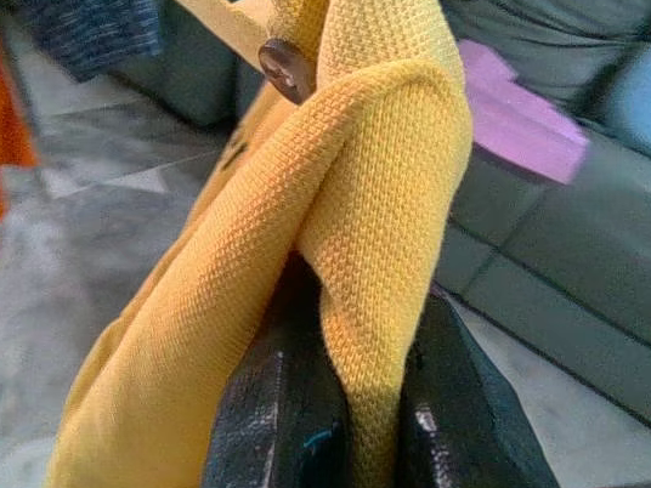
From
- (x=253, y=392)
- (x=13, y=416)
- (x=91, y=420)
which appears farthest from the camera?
(x=13, y=416)

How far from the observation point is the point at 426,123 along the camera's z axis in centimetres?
6.4

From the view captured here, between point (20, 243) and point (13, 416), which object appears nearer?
point (13, 416)

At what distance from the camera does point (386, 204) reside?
0.062 meters

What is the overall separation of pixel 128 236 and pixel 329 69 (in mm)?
1066

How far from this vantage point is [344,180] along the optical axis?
0.064 m

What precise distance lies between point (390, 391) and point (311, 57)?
2.17 inches

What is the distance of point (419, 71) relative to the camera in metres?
0.063

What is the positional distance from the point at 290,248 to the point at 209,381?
0.099 feet

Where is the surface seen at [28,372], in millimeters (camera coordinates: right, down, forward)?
(-500, 216, 810)

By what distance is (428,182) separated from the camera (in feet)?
0.210

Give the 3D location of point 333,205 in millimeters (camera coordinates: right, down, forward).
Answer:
(1, -5, 65)

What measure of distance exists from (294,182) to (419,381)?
0.030m

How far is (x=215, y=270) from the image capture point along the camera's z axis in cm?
7.4

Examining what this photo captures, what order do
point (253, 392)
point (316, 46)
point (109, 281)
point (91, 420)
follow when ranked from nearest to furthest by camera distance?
point (253, 392) < point (316, 46) < point (91, 420) < point (109, 281)

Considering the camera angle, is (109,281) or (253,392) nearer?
(253,392)

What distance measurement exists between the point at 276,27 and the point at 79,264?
1.004 metres

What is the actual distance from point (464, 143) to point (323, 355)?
0.115 ft

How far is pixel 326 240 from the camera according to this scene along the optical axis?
0.213ft

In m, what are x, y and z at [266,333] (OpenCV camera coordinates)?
(-0.008, 0.013, 0.069)

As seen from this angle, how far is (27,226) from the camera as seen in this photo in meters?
0.990

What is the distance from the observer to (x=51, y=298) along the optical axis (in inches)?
35.45

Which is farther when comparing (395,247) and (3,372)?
(3,372)
